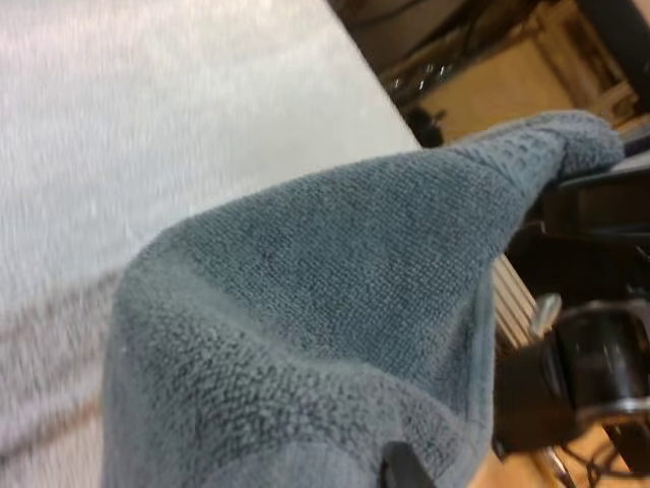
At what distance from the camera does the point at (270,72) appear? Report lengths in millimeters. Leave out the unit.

476

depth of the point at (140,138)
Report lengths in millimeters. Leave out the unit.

385

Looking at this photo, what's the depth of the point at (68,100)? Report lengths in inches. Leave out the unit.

14.5

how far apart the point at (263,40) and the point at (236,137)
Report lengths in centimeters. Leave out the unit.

10.3

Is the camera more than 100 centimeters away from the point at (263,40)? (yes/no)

No.

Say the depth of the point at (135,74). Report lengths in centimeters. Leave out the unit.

40.3

